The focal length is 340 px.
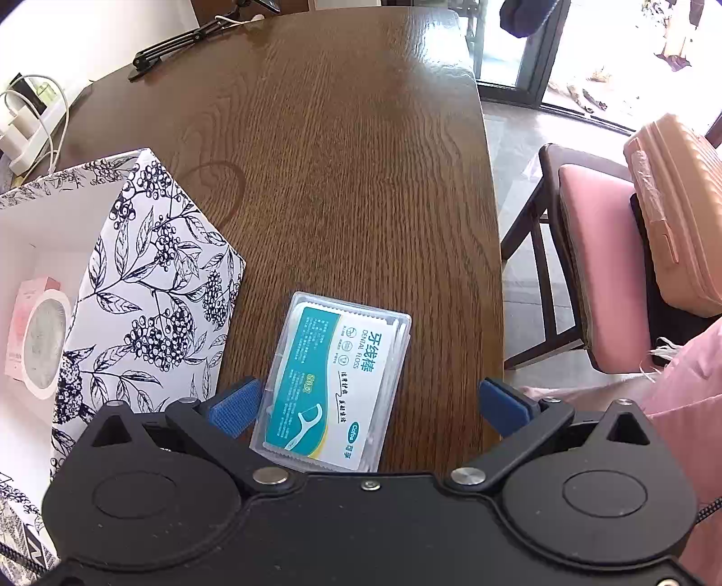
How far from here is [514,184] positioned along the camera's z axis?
106.4 cm

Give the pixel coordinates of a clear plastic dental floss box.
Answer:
[332, 383]

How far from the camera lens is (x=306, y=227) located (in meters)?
0.194

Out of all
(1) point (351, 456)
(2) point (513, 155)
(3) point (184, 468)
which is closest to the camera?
(3) point (184, 468)

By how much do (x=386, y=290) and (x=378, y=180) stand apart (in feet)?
0.244

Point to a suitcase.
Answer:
(676,212)

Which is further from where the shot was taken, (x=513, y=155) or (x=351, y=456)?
(x=513, y=155)

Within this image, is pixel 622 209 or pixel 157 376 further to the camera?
pixel 622 209

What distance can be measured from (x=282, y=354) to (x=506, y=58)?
1.570 metres

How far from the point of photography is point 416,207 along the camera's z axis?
0.193m

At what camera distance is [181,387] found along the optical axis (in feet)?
0.432

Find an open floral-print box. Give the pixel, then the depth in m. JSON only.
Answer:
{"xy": [148, 287], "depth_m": 0.109}

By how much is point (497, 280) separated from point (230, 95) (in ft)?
0.934

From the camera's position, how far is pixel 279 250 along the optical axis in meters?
0.190

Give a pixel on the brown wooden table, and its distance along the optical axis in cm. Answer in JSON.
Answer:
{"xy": [353, 179], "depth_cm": 20.4}

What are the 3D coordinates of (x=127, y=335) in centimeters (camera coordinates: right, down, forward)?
(-8.7, 1.4, 9.8)

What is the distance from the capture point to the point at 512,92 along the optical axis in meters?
1.152

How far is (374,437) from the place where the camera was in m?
0.130

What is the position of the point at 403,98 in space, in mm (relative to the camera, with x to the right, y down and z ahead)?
(27, -157, 232)

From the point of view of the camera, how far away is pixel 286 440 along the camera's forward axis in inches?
5.12

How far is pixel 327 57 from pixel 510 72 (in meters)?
1.330
